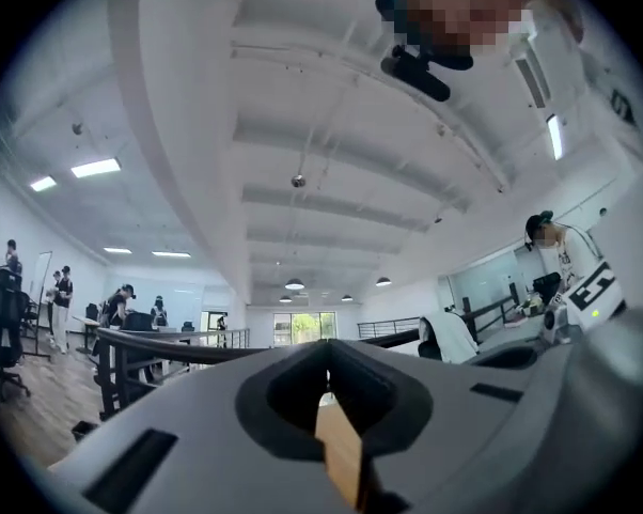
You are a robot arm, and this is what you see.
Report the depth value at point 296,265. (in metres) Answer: Its depth is about 5.780 metres.
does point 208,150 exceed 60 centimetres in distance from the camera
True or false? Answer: True.
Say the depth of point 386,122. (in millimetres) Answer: 1898 millimetres or so.
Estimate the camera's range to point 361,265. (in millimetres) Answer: Somewhere near 6337 millimetres.
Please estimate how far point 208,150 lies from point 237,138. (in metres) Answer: Close to 0.759 metres.
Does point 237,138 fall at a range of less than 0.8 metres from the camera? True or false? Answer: False.
